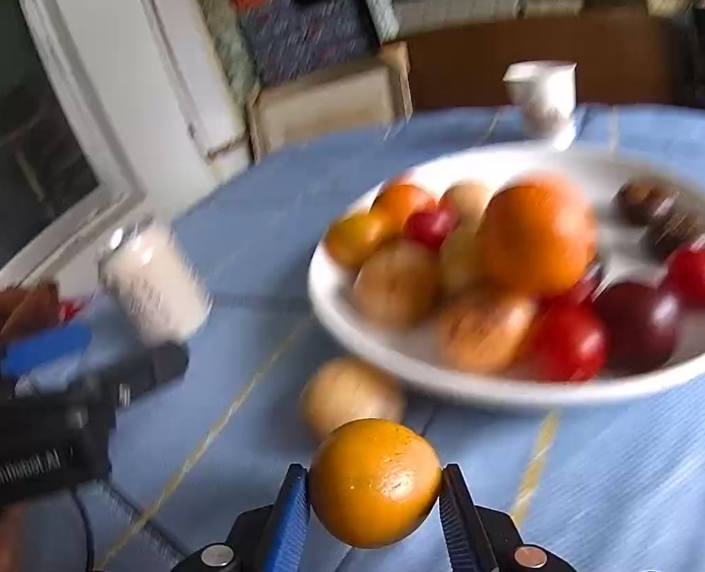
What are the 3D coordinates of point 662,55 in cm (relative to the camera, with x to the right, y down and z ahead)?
(79.7, -68.2, 80.1)

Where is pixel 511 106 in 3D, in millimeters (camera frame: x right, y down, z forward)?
(456, -556, 1138)

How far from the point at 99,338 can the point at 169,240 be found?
166mm

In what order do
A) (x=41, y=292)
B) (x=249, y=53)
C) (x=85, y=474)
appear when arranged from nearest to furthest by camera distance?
(x=85, y=474) → (x=41, y=292) → (x=249, y=53)

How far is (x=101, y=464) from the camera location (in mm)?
96

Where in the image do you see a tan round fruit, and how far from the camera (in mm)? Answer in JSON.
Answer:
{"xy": [350, 395], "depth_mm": 164}

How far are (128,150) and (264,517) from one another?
1.487 meters

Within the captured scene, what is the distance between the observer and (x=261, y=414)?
21.2 cm

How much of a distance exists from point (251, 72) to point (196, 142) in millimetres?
407

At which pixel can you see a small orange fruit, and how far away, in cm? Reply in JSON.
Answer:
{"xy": [375, 482], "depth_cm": 9.8}

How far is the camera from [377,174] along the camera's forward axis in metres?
0.468

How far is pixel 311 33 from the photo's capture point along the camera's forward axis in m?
1.398

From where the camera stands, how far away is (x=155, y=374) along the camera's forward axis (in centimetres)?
14.6

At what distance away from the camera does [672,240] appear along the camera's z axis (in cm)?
18.6

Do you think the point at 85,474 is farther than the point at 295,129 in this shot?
No

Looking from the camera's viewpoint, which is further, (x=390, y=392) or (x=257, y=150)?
(x=257, y=150)

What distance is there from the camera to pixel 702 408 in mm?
129

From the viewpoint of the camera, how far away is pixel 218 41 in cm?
144.2

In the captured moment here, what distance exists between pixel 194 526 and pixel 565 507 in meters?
0.161
